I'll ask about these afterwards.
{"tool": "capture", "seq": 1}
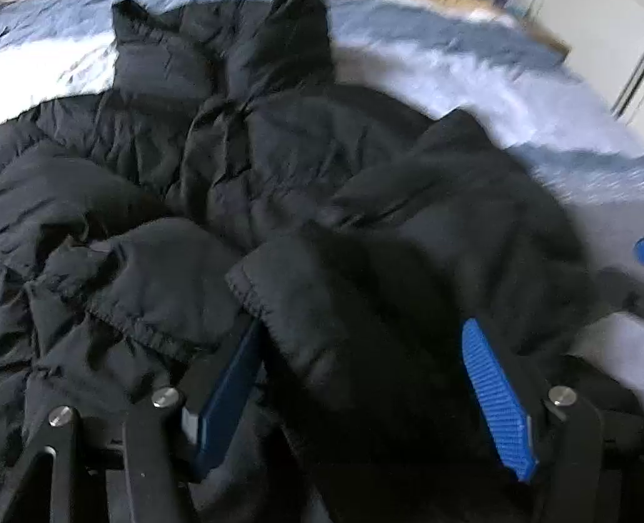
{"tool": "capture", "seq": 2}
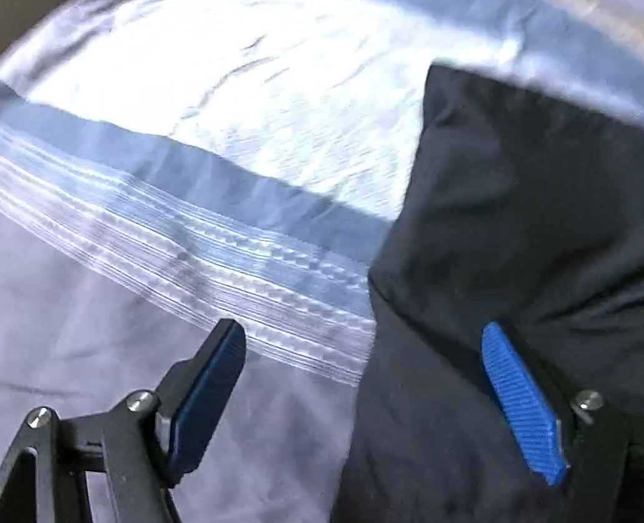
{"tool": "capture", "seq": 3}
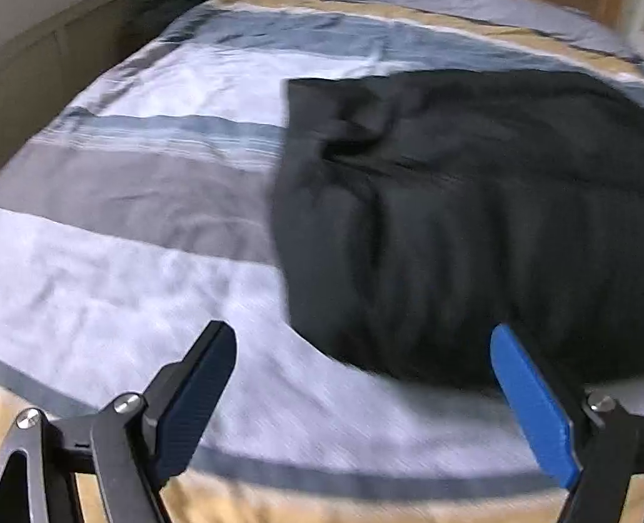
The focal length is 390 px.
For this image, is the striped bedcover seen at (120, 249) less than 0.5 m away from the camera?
Yes
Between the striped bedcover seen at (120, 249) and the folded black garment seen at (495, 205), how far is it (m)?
Approximately 0.365 m
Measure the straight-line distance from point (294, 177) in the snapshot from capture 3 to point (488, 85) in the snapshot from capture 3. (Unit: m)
Approximately 0.209 m
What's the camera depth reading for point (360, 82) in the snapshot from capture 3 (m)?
Approximately 0.368 m
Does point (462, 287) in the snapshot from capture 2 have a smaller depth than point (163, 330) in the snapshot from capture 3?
Yes
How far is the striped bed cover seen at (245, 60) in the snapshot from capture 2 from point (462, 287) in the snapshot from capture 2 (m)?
Approximately 0.263 m
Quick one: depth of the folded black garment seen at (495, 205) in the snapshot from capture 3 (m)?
Approximately 0.240 m
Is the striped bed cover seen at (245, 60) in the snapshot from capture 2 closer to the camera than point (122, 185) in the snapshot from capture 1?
No
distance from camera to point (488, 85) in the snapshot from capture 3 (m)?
Approximately 0.315 m
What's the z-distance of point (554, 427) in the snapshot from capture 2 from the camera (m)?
Approximately 0.063 m
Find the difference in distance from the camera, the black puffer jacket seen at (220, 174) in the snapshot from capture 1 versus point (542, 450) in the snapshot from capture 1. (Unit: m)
Approximately 0.237 m
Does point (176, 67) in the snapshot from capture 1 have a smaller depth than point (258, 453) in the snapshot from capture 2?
No
